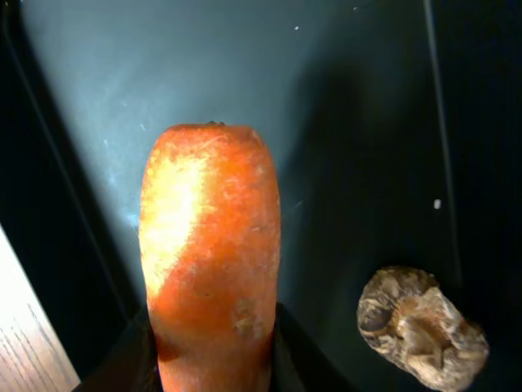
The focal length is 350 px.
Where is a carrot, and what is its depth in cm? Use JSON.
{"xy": [213, 250], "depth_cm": 6.6}
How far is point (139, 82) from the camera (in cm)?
15.0
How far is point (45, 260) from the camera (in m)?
0.146
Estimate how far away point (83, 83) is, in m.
0.152
